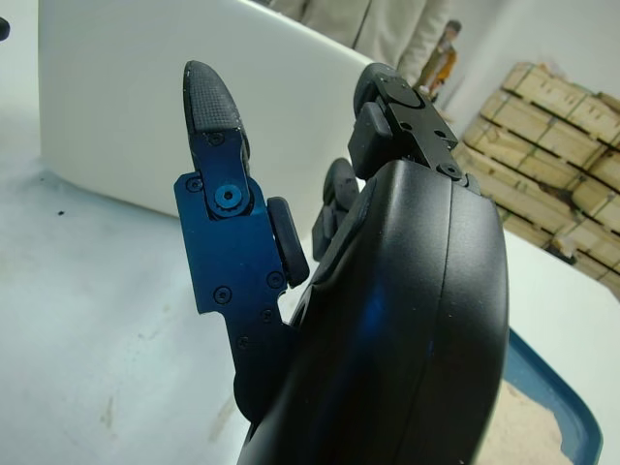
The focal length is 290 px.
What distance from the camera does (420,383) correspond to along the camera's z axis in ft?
0.17

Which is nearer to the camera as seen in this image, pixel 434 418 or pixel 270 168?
pixel 434 418

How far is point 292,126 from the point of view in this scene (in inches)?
8.78

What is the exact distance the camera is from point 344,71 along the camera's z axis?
19.8 cm

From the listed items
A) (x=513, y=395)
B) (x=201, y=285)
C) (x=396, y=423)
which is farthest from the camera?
(x=513, y=395)

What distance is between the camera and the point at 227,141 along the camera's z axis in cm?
7.8

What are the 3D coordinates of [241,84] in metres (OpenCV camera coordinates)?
(-0.042, -0.101, 0.204)

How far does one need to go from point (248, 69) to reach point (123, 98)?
9.6 centimetres

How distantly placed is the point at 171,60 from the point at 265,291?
0.19 meters

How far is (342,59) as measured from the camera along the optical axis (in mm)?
194

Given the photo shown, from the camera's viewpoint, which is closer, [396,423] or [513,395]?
[396,423]

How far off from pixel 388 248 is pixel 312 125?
0.598 ft

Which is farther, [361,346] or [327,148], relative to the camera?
[327,148]

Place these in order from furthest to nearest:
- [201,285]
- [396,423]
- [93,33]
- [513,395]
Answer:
1. [513,395]
2. [93,33]
3. [201,285]
4. [396,423]

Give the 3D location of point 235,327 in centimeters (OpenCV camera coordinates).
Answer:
(-1.6, 2.4, 7.0)

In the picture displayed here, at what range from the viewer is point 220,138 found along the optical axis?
0.08m

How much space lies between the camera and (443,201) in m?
0.07

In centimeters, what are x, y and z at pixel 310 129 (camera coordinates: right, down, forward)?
(0.7, -7.7, 22.5)

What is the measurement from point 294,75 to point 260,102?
0.101ft

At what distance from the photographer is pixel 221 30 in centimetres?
18.2

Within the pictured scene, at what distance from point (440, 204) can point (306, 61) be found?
16.7 centimetres

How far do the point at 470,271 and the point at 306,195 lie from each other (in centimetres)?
20.7

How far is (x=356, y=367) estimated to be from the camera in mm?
53
